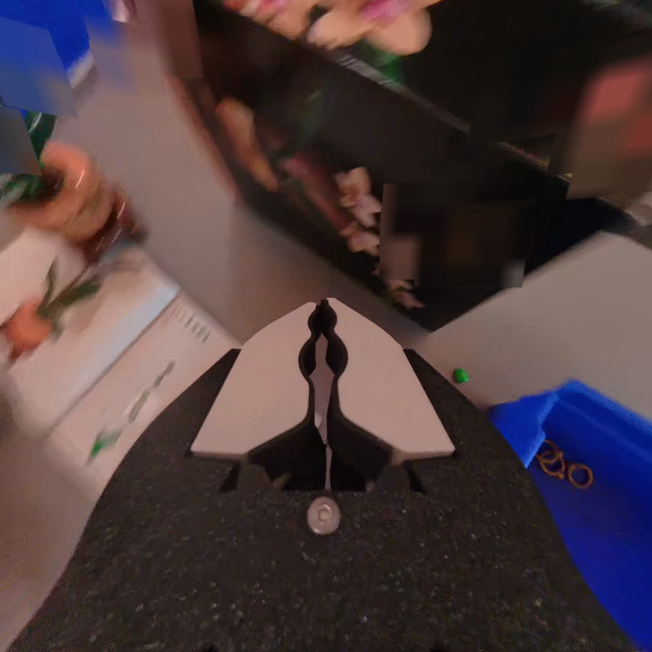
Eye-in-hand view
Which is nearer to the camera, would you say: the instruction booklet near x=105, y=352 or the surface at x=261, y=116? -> The surface at x=261, y=116.
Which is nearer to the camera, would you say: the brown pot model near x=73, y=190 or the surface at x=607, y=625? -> The surface at x=607, y=625.
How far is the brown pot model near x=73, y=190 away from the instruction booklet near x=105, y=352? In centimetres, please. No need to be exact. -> 15 centimetres.
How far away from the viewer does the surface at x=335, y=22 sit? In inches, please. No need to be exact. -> 4 inches.
